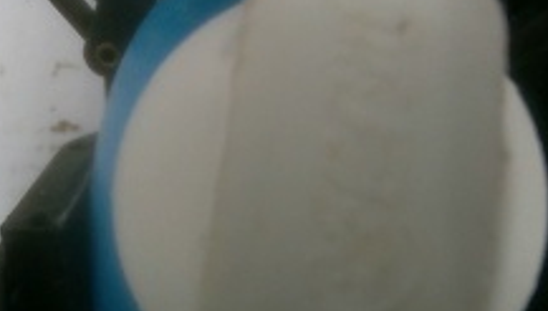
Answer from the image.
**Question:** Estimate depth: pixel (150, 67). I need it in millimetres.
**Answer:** About 74 millimetres.

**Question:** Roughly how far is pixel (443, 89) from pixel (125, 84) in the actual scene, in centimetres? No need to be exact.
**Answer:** About 4 centimetres.

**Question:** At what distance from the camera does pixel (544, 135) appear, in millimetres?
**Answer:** About 436 millimetres.

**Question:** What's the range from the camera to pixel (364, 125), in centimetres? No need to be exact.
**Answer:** About 6 centimetres.

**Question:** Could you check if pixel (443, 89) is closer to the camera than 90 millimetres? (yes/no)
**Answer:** Yes.

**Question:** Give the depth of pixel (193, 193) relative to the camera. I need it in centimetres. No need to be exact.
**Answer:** About 6 centimetres.

